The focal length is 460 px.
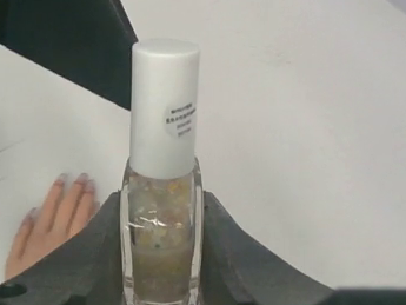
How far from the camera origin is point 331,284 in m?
0.497

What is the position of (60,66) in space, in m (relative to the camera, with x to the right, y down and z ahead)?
(-0.050, -0.030, 0.157)

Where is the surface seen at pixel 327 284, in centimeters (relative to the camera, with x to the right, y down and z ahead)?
(13.1, 14.0, 49.7)

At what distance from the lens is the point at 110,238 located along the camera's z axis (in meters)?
0.104

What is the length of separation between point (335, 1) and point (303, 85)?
0.635 feet

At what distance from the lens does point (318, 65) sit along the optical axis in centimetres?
66.9

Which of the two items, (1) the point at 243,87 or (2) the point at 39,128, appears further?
(1) the point at 243,87

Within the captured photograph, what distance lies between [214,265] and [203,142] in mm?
495

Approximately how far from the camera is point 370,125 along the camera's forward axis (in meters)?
0.614

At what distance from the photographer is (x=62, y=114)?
60.0 cm

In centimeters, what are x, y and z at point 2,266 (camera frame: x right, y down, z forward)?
(-21.8, 12.4, 48.4)

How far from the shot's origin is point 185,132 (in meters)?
0.113

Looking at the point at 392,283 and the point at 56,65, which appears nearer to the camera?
the point at 56,65

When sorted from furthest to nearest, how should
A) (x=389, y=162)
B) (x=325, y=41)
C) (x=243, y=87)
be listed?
1. (x=325, y=41)
2. (x=243, y=87)
3. (x=389, y=162)

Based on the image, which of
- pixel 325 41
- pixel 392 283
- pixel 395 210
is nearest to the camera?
pixel 392 283

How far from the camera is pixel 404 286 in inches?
19.72

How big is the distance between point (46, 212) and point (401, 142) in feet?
1.456

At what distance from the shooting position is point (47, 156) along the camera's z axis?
22.17 inches

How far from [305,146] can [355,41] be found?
0.213 m

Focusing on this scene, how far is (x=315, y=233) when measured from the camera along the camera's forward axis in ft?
1.731

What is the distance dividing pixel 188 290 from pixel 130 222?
1.02 inches

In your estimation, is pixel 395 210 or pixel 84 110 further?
pixel 84 110

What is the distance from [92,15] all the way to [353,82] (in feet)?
1.859
